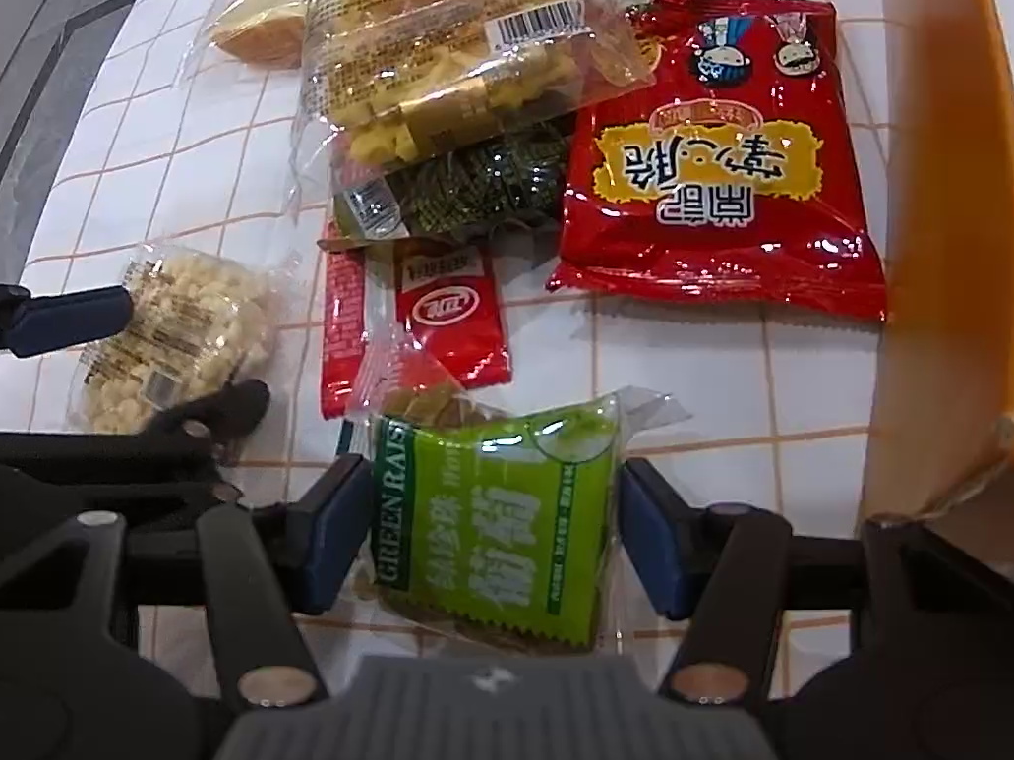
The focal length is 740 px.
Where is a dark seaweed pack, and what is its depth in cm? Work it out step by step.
Pixel: (489, 186)
Endpoints: (440, 155), (463, 240)
Apparent size = √((463 - 440)² + (240 - 155)²) = 88 px
Physical size ≈ 2.7 cm
Distance = focal length × physical size / apparent size = 740 × 2.7 / 88 = 22.7 cm
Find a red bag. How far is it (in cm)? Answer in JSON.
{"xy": [725, 176], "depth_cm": 19.0}
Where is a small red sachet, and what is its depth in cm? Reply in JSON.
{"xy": [449, 314], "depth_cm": 22.3}
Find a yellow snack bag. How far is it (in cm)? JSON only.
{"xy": [449, 58], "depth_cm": 20.7}
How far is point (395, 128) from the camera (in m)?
0.21
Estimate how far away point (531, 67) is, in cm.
20.1
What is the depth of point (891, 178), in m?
0.20
